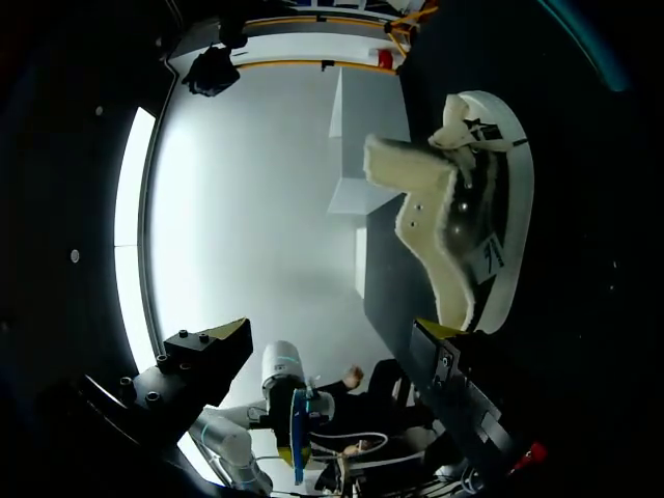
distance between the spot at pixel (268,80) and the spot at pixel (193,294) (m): 1.98
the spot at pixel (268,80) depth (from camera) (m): 1.51
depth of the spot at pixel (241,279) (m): 1.57
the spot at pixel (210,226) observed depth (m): 1.53
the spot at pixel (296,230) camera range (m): 1.59
